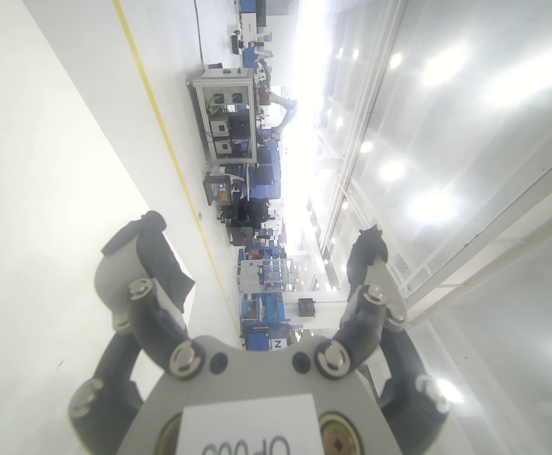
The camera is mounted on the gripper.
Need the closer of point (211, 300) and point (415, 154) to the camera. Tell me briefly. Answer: Depth-wise, of point (211, 300) and point (415, 154), the nearer is point (211, 300).
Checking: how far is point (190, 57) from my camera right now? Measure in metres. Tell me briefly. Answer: The range from the camera to point (190, 57) is 2.81 metres.
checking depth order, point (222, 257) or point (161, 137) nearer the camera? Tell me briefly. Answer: Between point (161, 137) and point (222, 257), the nearer to the camera turns out to be point (161, 137).
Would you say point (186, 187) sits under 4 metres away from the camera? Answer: Yep
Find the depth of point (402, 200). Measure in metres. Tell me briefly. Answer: Point (402, 200) has a depth from the camera of 4.65 metres.
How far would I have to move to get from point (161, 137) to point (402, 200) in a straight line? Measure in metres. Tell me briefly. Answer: The segment joining point (161, 137) and point (402, 200) has a length of 5.13 metres.
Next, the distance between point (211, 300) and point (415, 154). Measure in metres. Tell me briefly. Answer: The distance from point (211, 300) to point (415, 154) is 5.07 metres.
